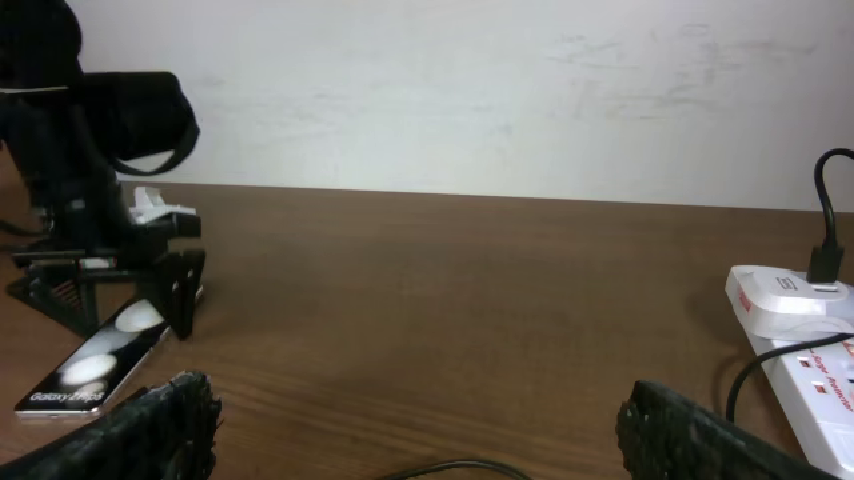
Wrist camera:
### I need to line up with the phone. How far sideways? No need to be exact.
left by 11 inches

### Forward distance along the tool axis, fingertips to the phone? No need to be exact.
7 inches

